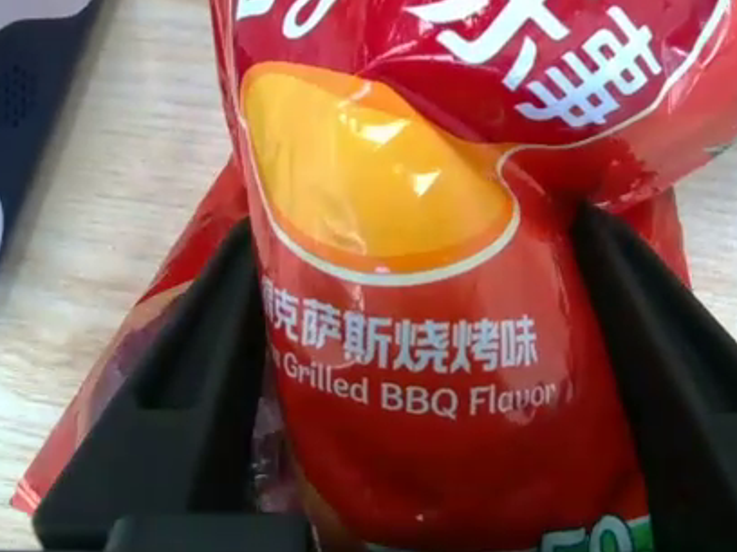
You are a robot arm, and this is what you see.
Distance from camera: which is greater, the surface at [678, 477] or the surface at [100, 269]? Return JSON.
=> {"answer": "surface at [100, 269]"}
Please determine whether the surface at [13, 280] is closer to the camera than the surface at [719, 392]. Return JSON.
=> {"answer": false}
Depth reading at the surface at [645, 294]? Report lengths in meters. Round it. Return JSON.
=> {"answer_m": 0.09}
Guess how far the surface at [55, 399] is from the lens. Report lengths in meters. Round it. Return JSON.
=> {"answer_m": 0.16}
Is the surface at [109, 177] at less than 0.07 m from the camera? Return JSON.
=> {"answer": false}
